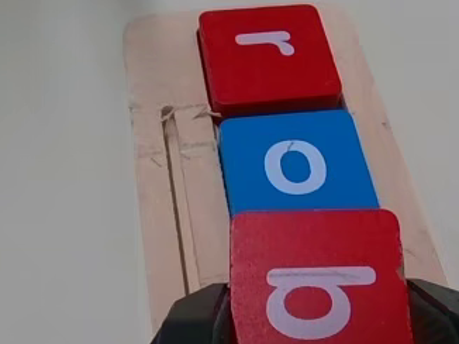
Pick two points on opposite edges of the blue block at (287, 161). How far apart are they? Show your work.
Physical size ~ 3.2 cm
Endpoints: (223, 165), (364, 158)
Size in the image = sqrt((364 - 223)**2 + (165 - 158)**2) = 141 px
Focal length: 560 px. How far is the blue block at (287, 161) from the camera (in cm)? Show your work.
Depth = focal length * physical size / size in the image = 560 * 3.2 / 141 = 12.7 cm
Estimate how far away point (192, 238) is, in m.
0.122
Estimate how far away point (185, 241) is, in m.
0.122
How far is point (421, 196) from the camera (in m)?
0.137
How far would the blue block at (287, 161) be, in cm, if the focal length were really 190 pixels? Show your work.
Depth = focal length * physical size / size in the image = 190 * 3.2 / 141 = 4.3 cm
